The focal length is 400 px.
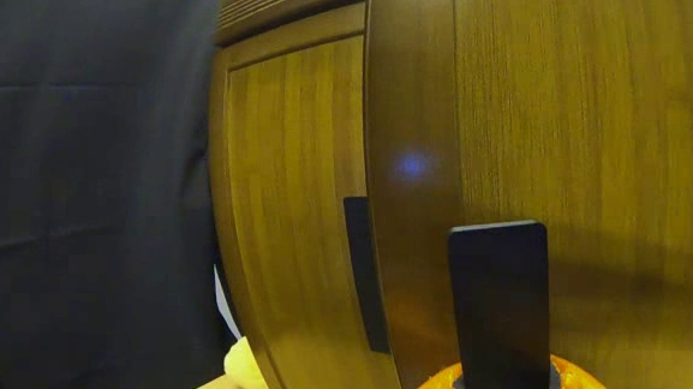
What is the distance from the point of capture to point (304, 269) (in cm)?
36.7

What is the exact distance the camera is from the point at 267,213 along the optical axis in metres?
0.38

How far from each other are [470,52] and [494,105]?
1.13 inches

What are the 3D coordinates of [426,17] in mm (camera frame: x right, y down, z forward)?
(28, -86, 148)

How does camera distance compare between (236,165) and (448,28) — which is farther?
(236,165)

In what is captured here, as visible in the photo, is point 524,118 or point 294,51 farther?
point 294,51

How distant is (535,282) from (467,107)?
8.5cm

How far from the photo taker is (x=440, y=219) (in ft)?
0.50

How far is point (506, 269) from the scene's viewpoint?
0.394 ft

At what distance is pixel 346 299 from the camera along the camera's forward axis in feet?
1.13

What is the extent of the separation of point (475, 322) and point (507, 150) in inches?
3.18

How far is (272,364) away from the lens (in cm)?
45.2

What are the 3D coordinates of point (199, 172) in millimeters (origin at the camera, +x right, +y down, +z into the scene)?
(-414, -65, 1008)

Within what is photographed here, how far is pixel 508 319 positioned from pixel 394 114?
0.10 m

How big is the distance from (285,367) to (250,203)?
230mm

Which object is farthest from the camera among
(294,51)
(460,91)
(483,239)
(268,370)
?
(268,370)

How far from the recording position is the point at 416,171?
154 mm

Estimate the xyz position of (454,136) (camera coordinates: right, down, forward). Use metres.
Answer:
(0.044, -0.027, 0.152)

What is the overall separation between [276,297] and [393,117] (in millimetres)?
309

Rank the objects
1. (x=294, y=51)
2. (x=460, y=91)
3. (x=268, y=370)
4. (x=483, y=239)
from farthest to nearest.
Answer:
1. (x=268, y=370)
2. (x=294, y=51)
3. (x=460, y=91)
4. (x=483, y=239)

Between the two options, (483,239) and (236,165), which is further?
(236,165)

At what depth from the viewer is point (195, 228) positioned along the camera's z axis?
987 millimetres

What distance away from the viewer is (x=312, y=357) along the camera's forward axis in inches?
15.63
